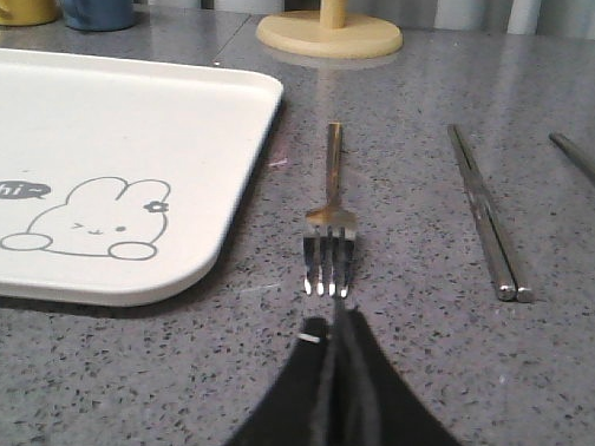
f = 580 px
The arm's lateral step to align the jaws with the tray located at x=102, y=172 is 12.3cm left.
The remaining forward travel before the fingers are even with the tray located at x=102, y=172 is 19.7cm.
In the pointing direction, the distance still to close between the jaws and the fork located at x=331, y=223 is 16.1cm.
